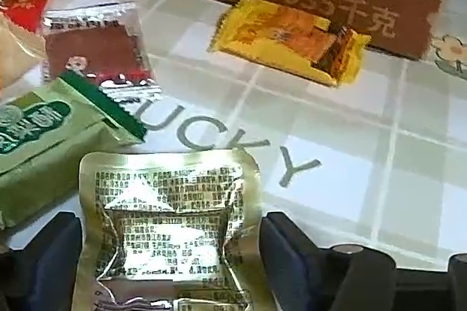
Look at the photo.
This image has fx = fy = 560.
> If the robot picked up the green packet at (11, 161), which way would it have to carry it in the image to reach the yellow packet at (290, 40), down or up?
Up
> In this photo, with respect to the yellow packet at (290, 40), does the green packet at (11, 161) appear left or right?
Left
